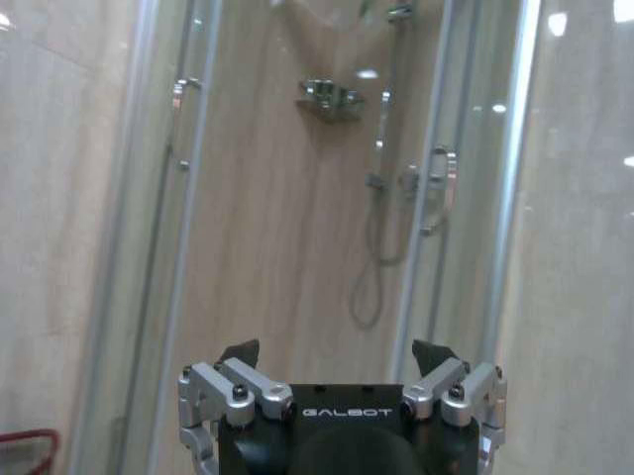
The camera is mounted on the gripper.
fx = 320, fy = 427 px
camera range to the spot at 492,189 - 39.6in.
line length the spot at 492,189 to the spot at 421,416 - 40.1in.
lens-to-spot at 127,173 distance - 39.2in.
the spot at 131,179 depth (from camera) - 39.8in.
the spot at 188,78 depth from viewpoint - 29.0in.
